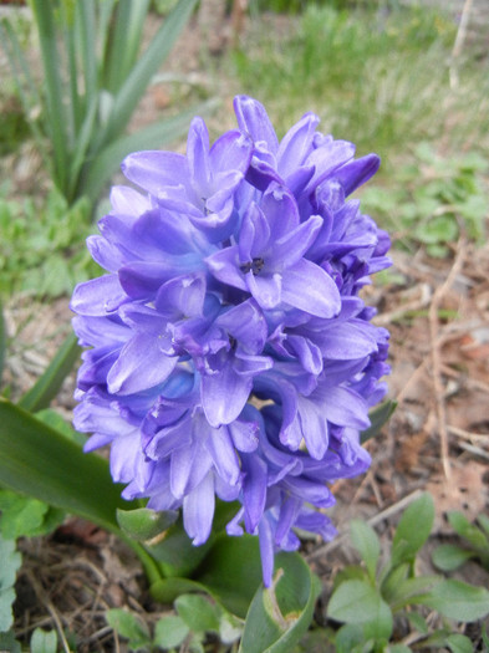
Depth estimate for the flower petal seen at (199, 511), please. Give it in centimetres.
It's roughly 21.1 cm from the lens.
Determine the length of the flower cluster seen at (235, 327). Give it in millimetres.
That's around 106 mm.
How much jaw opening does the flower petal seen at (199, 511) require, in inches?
Looks like 0.3 in.
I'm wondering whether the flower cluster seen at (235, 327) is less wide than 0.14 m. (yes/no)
Yes
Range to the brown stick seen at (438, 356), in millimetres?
I'd say 345 mm.
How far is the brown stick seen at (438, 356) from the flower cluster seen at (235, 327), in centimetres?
~16.9 cm
